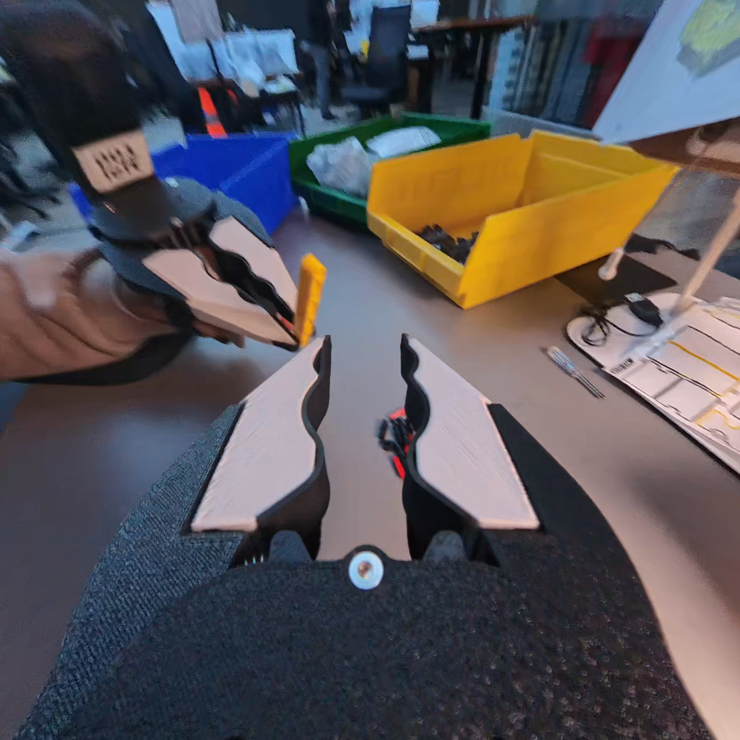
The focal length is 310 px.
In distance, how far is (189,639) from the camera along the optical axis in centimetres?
4.4

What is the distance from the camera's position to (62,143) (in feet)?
0.53

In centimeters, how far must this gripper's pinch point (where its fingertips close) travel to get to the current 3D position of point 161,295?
12.4

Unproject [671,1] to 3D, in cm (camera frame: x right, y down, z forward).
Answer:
(19.3, -23.6, 19.9)

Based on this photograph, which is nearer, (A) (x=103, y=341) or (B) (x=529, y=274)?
(A) (x=103, y=341)

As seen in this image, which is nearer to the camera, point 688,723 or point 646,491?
point 688,723

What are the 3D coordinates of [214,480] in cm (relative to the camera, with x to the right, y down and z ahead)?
(-3.6, 2.5, 7.1)

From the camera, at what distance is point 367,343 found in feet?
1.04

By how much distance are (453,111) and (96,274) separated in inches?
202.73

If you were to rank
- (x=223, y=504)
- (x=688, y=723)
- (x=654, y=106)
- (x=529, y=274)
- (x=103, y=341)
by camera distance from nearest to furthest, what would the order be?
(x=688, y=723)
(x=223, y=504)
(x=654, y=106)
(x=103, y=341)
(x=529, y=274)

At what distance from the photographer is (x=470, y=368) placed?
0.29 metres

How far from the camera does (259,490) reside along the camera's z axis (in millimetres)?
68

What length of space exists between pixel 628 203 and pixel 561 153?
16.0 centimetres

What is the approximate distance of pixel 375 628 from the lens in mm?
45

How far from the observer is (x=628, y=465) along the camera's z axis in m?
0.21

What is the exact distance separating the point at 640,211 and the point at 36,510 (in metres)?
0.64

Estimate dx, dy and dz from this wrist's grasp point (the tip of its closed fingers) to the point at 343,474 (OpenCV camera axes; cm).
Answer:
(-1.9, 8.9, 7.0)

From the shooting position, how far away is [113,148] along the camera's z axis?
0.18 meters

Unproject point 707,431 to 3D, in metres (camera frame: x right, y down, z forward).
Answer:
(0.240, 0.044, 0.221)

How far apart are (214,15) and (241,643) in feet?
7.96

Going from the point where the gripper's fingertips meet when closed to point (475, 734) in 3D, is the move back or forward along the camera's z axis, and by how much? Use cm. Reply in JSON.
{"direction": "back", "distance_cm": 11.6}

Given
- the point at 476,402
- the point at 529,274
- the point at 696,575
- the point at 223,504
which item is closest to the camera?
the point at 223,504

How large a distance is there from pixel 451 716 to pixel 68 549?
26.8 centimetres

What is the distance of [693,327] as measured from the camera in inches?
10.74

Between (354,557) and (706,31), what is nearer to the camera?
(354,557)

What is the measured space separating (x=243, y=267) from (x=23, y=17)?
123 mm

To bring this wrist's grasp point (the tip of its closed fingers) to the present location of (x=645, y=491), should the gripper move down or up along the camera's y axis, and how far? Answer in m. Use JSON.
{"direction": "down", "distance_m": 0.093}
